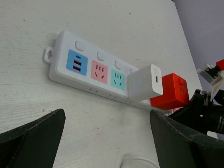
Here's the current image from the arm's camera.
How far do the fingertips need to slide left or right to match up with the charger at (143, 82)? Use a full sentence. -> The sideways correction needed to align the end effector with the charger at (143, 82) is 0.059 meters to the right.
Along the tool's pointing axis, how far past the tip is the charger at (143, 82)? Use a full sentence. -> The approach depth from the fingertips to the charger at (143, 82) is about 0.109 meters.
